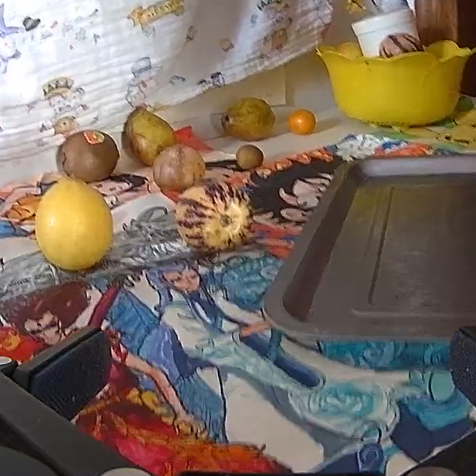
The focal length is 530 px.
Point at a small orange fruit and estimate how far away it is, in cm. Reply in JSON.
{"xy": [303, 121], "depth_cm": 66.5}
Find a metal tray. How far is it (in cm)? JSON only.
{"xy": [412, 247], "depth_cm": 35.0}
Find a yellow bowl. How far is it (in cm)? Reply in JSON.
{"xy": [412, 89], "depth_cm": 62.0}
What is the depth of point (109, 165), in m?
0.541
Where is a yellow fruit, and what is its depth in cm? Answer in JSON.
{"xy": [73, 216], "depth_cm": 33.0}
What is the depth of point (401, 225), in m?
0.385
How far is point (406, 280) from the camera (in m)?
0.311
